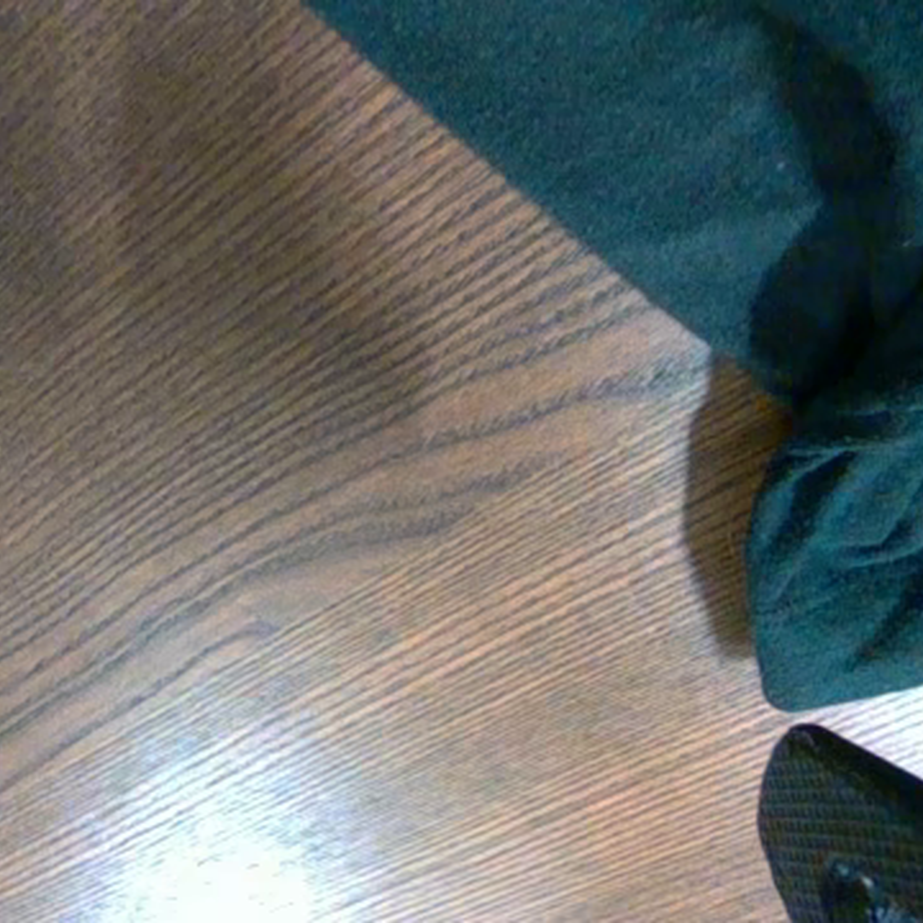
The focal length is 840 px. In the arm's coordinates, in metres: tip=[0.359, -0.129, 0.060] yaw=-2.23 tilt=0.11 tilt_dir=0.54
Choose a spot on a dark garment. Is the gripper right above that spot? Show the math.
Dark garment: at (885, 180)
Going straight down, the gripper lands at: (415, 505)
Offset right in the image ~ 0.064 m
Offset up in the image ~ 0.061 m
Image right, in the arm's axes = (cos(yaw), sin(yaw)) = (cos(-2.23), sin(-2.23)) = (-0.612, -0.790)
Image up, in the arm's axes = (-sin(yaw), cos(yaw)) = (0.790, -0.612)
Move = offset right * image right + offset up * image up = 0.064 * (-0.612, -0.790) + 0.061 * (0.790, -0.612) = (0.009, -0.088) m
Target = tip + move = (0.359, -0.129) + (0.009, -0.088) = (0.368, -0.217) m
Distance to move = sqrt(0.009**2 + (-0.088)**2) = 0.088 m
Lined up (within 0.02 m)? 0.088 >= 0.02, so no
